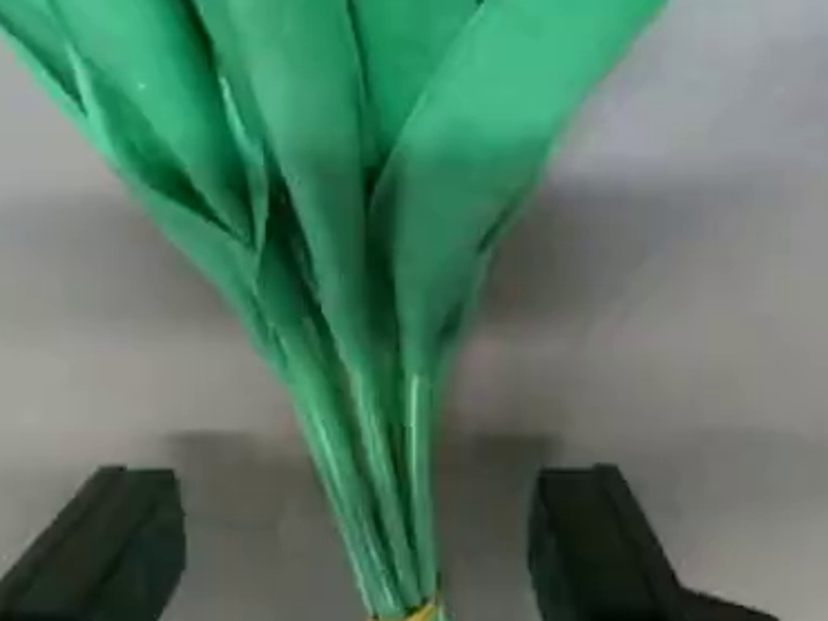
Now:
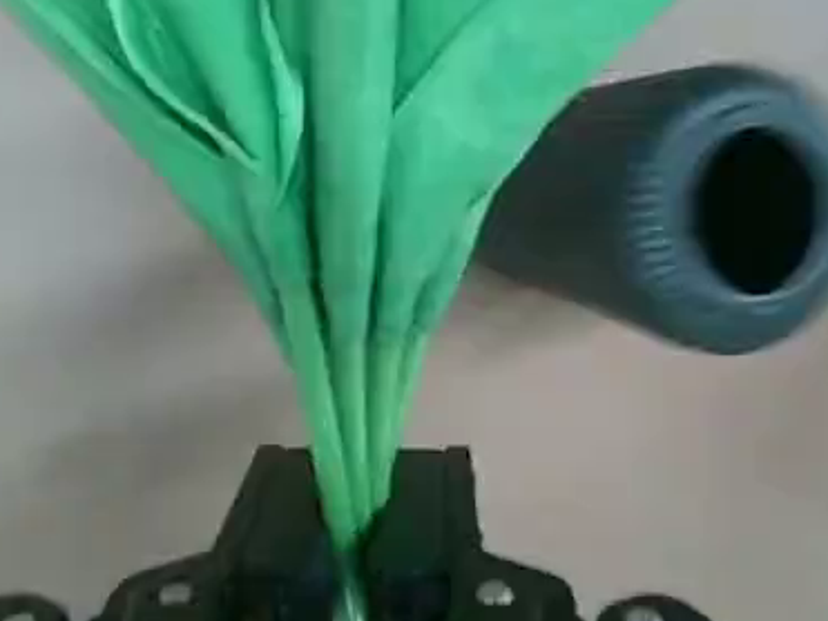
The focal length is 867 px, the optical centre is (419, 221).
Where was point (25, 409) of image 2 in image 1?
[149, 360]
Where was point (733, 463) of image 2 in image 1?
out of view
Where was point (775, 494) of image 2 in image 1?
out of view
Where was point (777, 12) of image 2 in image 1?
out of view
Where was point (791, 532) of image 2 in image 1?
out of view
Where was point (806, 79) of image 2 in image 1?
out of view
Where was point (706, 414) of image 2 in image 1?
out of view
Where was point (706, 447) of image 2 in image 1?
out of view
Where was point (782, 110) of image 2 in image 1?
out of view
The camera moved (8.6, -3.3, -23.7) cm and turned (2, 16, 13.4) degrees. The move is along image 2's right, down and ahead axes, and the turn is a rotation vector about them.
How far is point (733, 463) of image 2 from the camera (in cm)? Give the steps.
In image 1: out of view, so can't triangulate
Depth ≈ 50.1 cm
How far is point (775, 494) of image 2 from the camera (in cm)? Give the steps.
In image 1: out of view, so can't triangulate
Depth ≈ 50.9 cm
